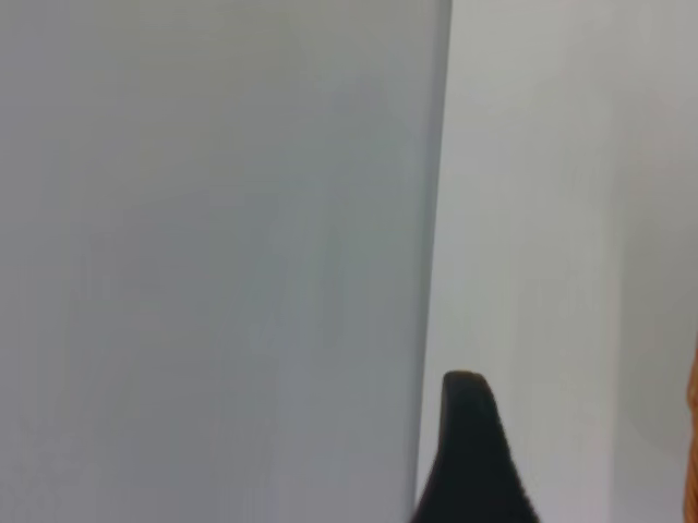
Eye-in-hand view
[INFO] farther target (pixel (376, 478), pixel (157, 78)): pixel (376, 478)
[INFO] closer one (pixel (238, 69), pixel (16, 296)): pixel (16, 296)
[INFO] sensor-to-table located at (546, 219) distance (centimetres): 51.3
